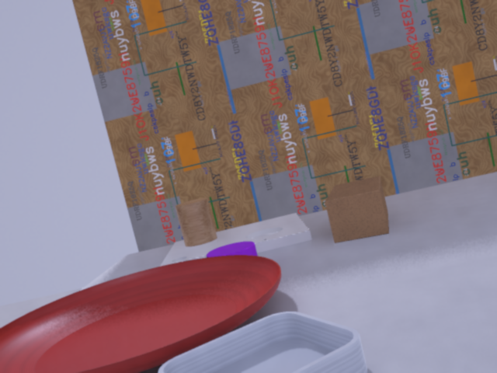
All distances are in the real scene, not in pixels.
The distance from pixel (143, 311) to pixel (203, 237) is 9 in.
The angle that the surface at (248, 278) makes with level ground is 24 degrees.
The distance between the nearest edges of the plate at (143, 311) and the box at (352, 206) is 5 in.
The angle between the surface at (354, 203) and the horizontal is 90 degrees.
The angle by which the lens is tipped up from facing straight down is 85 degrees.
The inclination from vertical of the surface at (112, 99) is 0 degrees.
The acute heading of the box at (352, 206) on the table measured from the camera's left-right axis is 76 degrees.
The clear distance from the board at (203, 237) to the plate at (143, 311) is 3 in.
